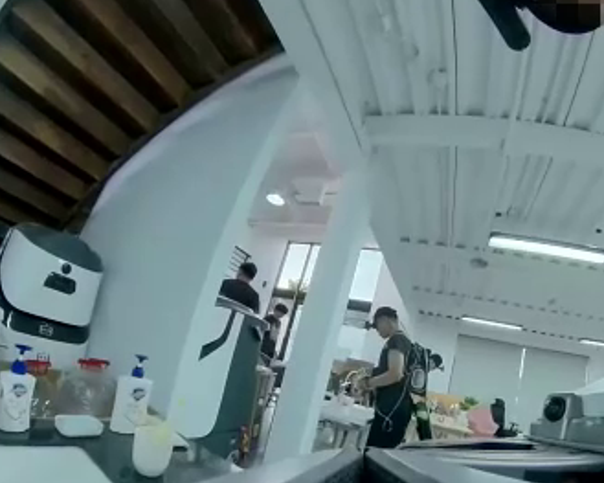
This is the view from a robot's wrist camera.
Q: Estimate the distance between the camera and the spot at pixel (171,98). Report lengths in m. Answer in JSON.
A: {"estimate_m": 1.72}
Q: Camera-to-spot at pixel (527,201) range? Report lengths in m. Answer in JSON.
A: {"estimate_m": 2.02}
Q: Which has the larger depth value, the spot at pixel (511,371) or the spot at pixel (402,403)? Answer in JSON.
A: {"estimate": "spot at pixel (511,371)"}
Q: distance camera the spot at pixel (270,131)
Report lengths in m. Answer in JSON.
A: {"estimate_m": 1.48}
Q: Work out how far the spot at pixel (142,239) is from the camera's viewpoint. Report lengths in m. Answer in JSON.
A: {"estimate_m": 1.57}
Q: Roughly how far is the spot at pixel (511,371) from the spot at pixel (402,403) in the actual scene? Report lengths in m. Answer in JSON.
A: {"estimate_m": 3.47}
